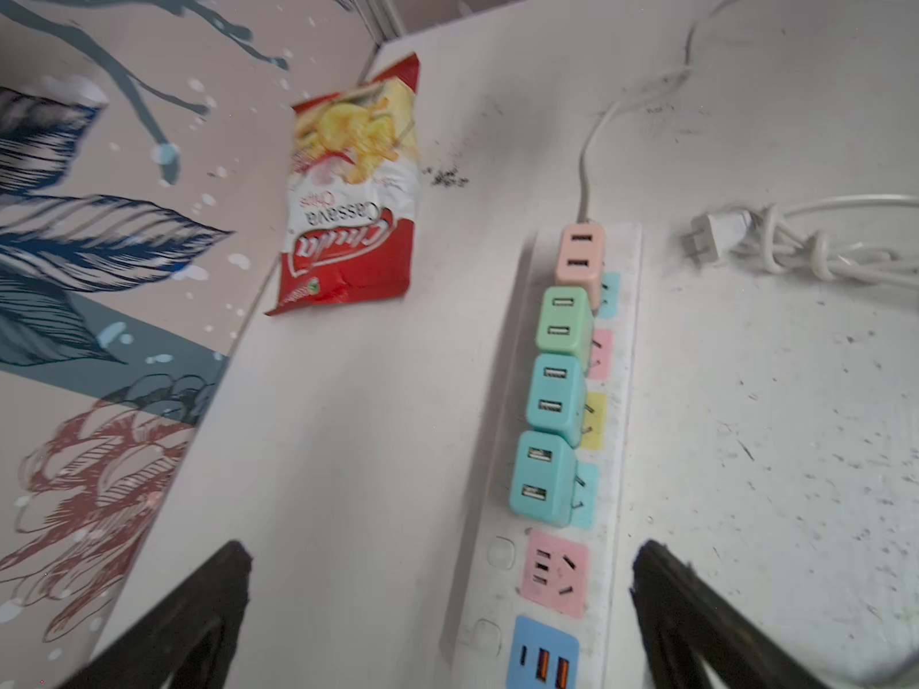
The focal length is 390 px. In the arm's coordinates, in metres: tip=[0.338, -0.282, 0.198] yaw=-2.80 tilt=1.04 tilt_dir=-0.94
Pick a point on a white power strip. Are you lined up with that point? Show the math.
White power strip: at (496, 604)
Going straight down, the gripper lands at: (559, 561)
Gap right in the image ≈ -0.039 m
Gap up in the image ≈ -0.020 m
Image right, in the arm's axes = (cos(yaw), sin(yaw)) = (cos(-2.80), sin(-2.80)) = (-0.942, -0.335)
Image up, in the arm's axes = (-sin(yaw), cos(yaw)) = (0.335, -0.942)
Move = gap right × image right + gap up × image up = -0.039 × (-0.942, -0.335) + (-0.020) × (0.335, -0.942) = (0.030, 0.032) m
Goal = tip + move = (0.338, -0.282) + (0.030, 0.032) = (0.368, -0.250) m
Length of the move = √(0.030² + 0.032²) = 0.044 m
Lined up (within 0.02 m)? 0.044 ≥ 0.02, so no
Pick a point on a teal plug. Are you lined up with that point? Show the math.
Teal plug: at (558, 391)
Going straight down, the gripper lands at: (559, 561)
Gap right in the image ≈ 0.020 m
Gap up in the image ≈ 0.078 m
Image right, in the arm's axes = (cos(yaw), sin(yaw)) = (cos(-2.80), sin(-2.80)) = (-0.942, -0.335)
Image up, in the arm's axes = (-sin(yaw), cos(yaw)) = (0.335, -0.942)
Move = gap right × image right + gap up × image up = 0.020 × (-0.942, -0.335) + 0.078 × (0.335, -0.942) = (0.007, -0.080) m
Goal = tip + move = (0.338, -0.282) + (0.007, -0.080) = (0.345, -0.362) m
Length of the move = √(0.007² + (-0.080)²) = 0.080 m
Lined up (within 0.02 m)? 0.080 ≥ 0.02, so no
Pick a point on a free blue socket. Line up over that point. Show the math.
Free blue socket: at (542, 486)
Going straight down, the gripper lands at: (559, 561)
Gap right in the image ≈ 0.003 m
Gap up in the image ≈ 0.033 m
Image right, in the arm's axes = (cos(yaw), sin(yaw)) = (cos(-2.80), sin(-2.80)) = (-0.942, -0.335)
Image up, in the arm's axes = (-sin(yaw), cos(yaw)) = (0.335, -0.942)
Move = gap right × image right + gap up × image up = 0.003 × (-0.942, -0.335) + 0.033 × (0.335, -0.942) = (0.008, -0.032) m
Goal = tip + move = (0.338, -0.282) + (0.008, -0.032) = (0.346, -0.314) m
Length of the move = √(0.008² + (-0.032)²) = 0.033 m
Lined up before the move (within 0.02 m)? 0.033 ≥ 0.02, so no
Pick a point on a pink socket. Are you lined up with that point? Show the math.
Pink socket: at (585, 237)
Going straight down, the gripper lands at: (559, 561)
Gap right in the image ≈ 0.052 m
Gap up in the image ≈ 0.180 m
Image right, in the arm's axes = (cos(yaw), sin(yaw)) = (cos(-2.80), sin(-2.80)) = (-0.942, -0.335)
Image up, in the arm's axes = (-sin(yaw), cos(yaw)) = (0.335, -0.942)
Move = gap right × image right + gap up × image up = 0.052 × (-0.942, -0.335) + 0.180 × (0.335, -0.942) = (0.011, -0.187) m
Goal = tip + move = (0.338, -0.282) + (0.011, -0.187) = (0.349, -0.469) m
Length of the move = √(0.011² + (-0.187)²) = 0.187 m
Lined up (within 0.02 m)? 0.187 ≥ 0.02, so no
